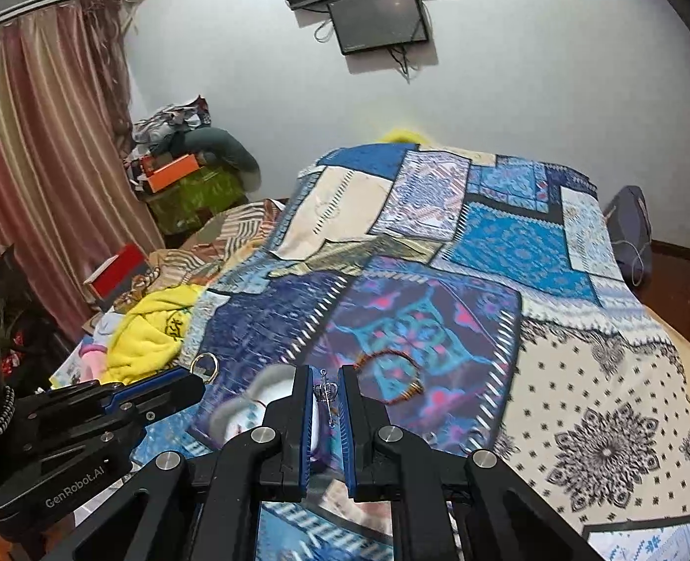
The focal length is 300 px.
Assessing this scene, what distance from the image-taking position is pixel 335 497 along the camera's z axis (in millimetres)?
188

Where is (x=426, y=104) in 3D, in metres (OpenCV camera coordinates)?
(0.386, -0.802, 1.194)

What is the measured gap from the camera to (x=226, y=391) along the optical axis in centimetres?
29.0

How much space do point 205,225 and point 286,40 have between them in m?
1.020

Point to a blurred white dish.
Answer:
(269, 398)

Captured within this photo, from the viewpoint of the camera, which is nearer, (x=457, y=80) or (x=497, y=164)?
(x=497, y=164)

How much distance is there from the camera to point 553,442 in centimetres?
18.7

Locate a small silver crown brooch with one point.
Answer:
(326,394)

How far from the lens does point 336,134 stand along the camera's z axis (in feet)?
4.724

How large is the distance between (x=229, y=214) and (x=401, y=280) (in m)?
1.009

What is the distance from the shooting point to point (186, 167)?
1.356 meters

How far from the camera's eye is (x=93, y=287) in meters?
0.908

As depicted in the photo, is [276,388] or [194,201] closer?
[276,388]

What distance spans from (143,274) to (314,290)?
2.955 ft

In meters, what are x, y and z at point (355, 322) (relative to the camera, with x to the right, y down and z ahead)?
(0.011, 0.044, 0.322)

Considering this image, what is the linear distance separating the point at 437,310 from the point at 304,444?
0.836 feet

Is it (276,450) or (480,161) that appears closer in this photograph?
(276,450)

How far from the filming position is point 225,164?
1.587 meters

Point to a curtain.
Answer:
(22,170)

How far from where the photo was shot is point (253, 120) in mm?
1511
